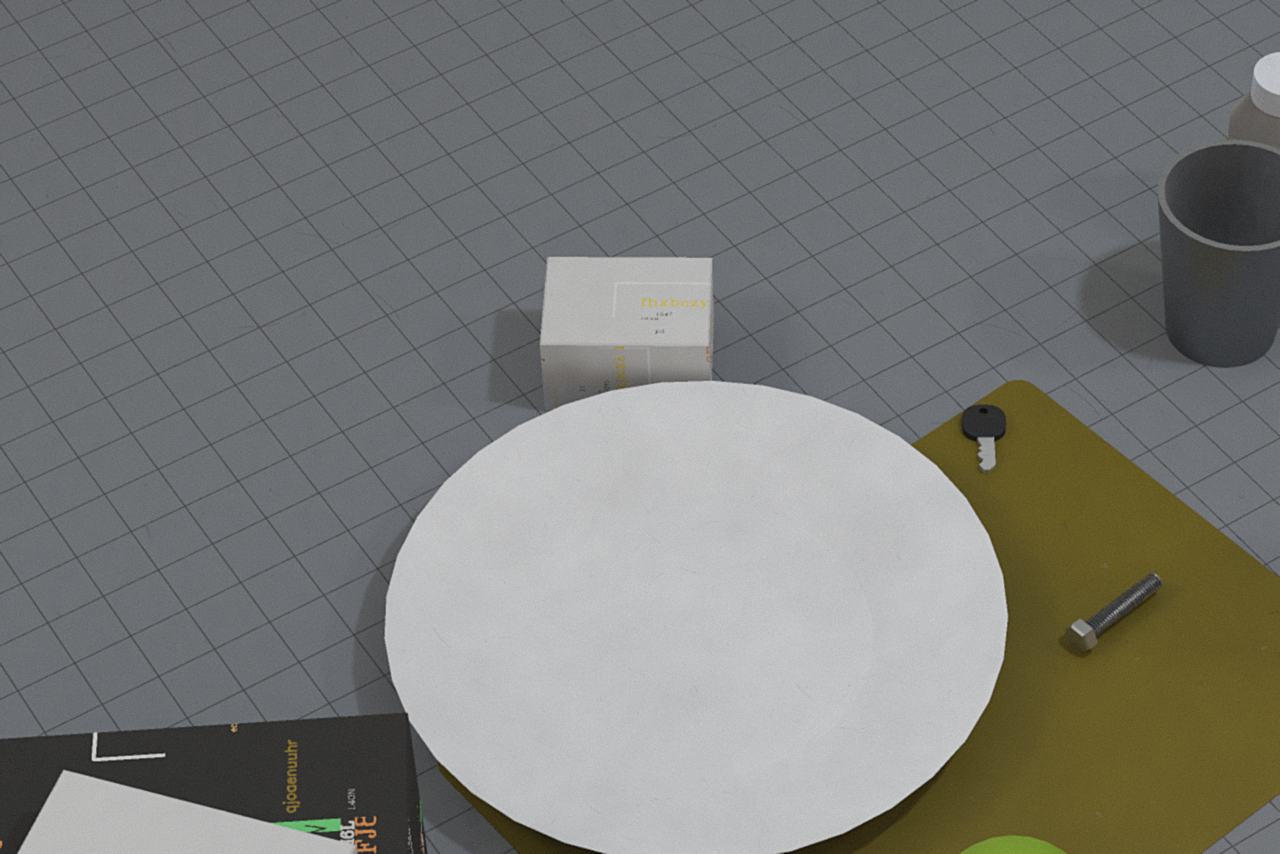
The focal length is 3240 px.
How far is the bolt at (x=1111, y=613) from me, looking through this camera? Measure in m. 1.35 m.
Range to the key at (x=984, y=431)? Measure in m. Depth: 1.43 m.
Camera distance of the plate at (x=696, y=621)? Measure in m. I'd estimate 1.37 m.
